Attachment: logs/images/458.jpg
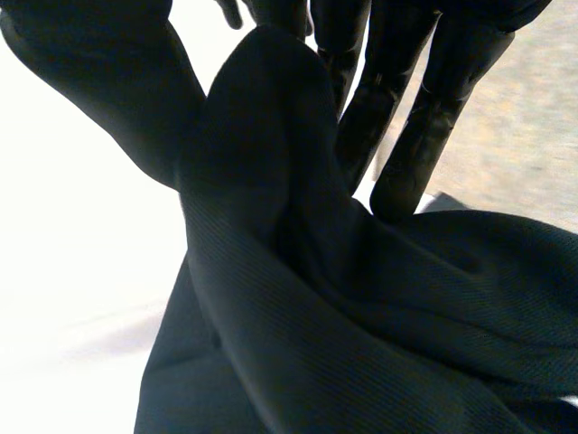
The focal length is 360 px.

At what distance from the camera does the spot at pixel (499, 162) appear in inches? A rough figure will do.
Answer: Roughly 26 in.
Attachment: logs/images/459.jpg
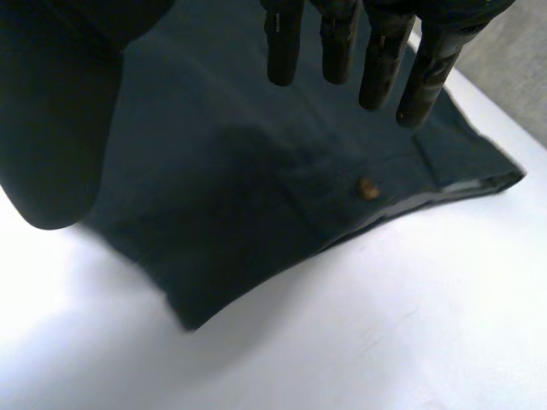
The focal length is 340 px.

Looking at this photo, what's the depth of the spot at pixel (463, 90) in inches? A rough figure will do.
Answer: Roughly 22 in.
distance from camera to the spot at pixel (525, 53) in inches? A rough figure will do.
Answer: Roughly 21 in.
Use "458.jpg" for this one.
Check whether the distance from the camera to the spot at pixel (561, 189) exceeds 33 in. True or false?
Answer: False.
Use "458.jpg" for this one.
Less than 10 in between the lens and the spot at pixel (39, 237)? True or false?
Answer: False.
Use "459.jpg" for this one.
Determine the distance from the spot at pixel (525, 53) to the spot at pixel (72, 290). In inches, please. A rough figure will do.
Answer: Roughly 27 in.
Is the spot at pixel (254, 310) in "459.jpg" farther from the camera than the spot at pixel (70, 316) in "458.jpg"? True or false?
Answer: False.
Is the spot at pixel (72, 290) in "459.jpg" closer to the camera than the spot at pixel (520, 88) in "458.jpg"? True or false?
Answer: True.
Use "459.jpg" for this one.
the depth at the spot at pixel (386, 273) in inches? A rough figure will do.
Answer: Roughly 9 in.
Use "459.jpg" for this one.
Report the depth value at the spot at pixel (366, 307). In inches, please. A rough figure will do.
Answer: Roughly 8 in.
